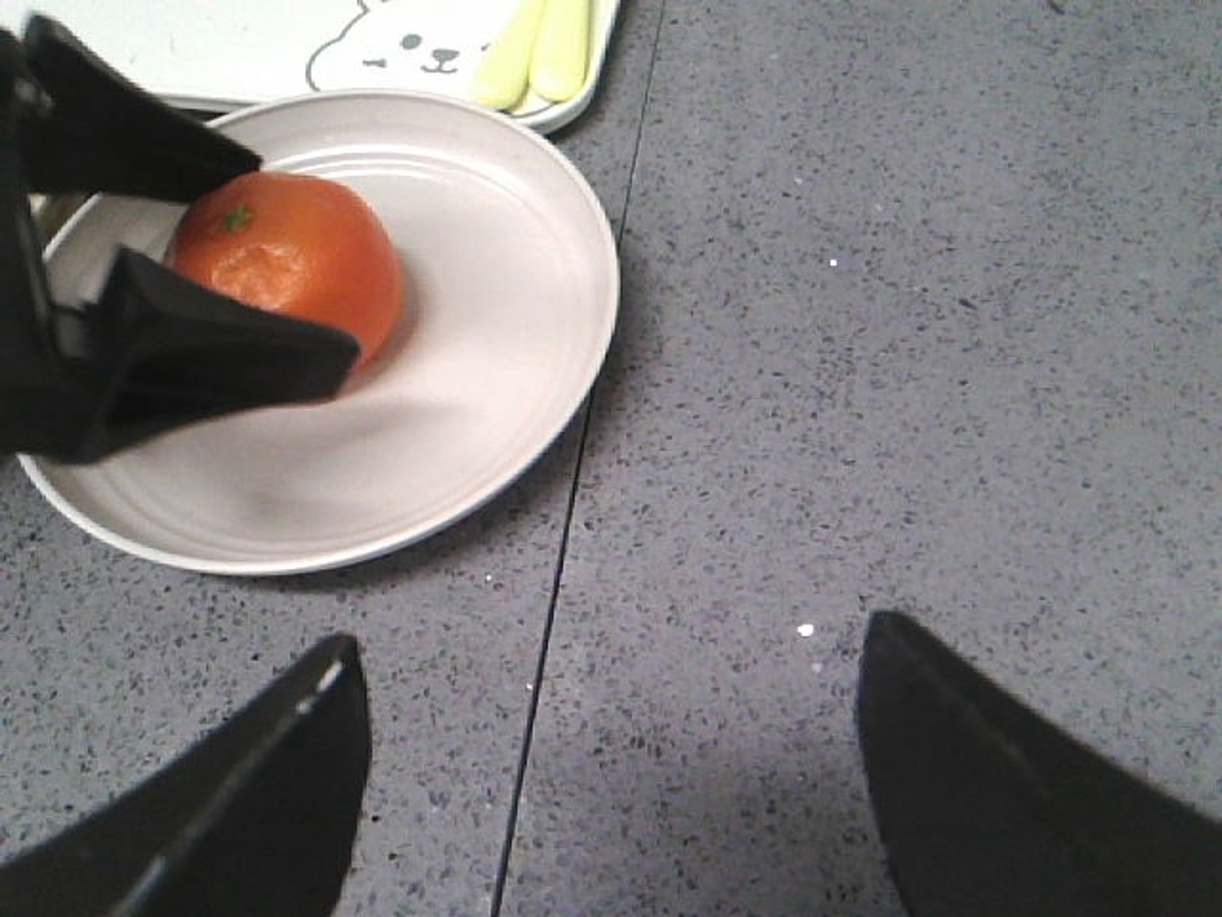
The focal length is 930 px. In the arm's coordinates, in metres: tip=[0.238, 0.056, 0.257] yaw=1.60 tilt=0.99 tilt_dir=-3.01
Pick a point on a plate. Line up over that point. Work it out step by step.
Plate: at (499, 228)
Where the gripper would land: (716, 891)
Error right in the picture ≈ -0.059 m
Error up in the picture ≈ 0.223 m
Picture right, in the arm's axes = (cos(yaw), sin(yaw)) = (cos(1.60), sin(1.60)) = (-0.029, 1.000)
Picture up, in the arm's axes = (-sin(yaw), cos(yaw)) = (-1.000, -0.029)
Move = error right × picture right + error up × picture up = -0.059 × (-0.029, 1.000) + 0.223 × (-1.000, -0.029) = (-0.221, -0.065) m
Goal = tip + move = (0.238, 0.056) + (-0.221, -0.065) = (0.017, -0.009) m
Distance to move = √((-0.221)² + (-0.065)²) = 0.230 m
Already lined up (within 0.02 m)? 0.230 ≥ 0.02, so no
